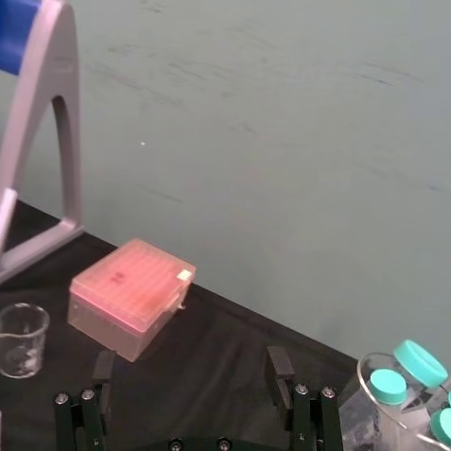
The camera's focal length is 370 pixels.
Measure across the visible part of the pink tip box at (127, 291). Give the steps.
True span ~ 11.9 cm
Edges: (97, 341), (154, 247)
Span in the image = sqrt((154 - 97)**2 + (341 - 247)**2) = 110 px
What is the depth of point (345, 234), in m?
0.647
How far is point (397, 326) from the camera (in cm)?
66.8
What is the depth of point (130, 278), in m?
0.366
